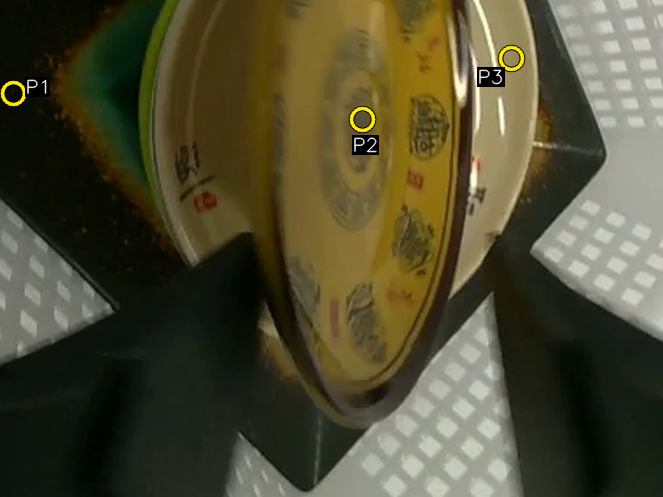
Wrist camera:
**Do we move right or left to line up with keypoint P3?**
For keypoint P3, it's right.

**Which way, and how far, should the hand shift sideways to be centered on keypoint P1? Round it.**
Best guess: 10 centimeters left.

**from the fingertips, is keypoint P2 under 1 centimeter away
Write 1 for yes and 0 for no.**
0

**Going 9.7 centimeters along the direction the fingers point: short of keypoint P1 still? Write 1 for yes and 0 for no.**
0

